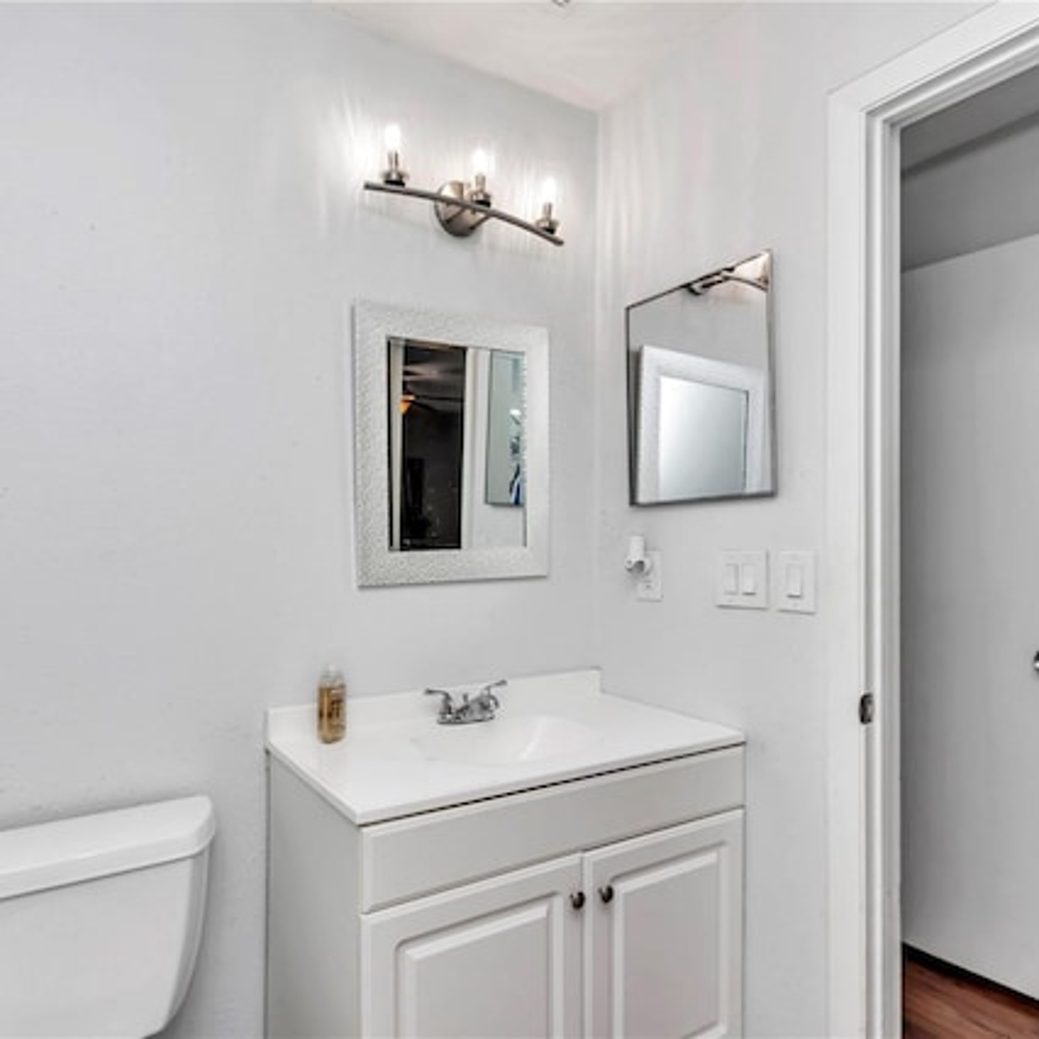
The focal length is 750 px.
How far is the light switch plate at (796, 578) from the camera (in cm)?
153.1
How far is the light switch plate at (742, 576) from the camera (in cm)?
163.6
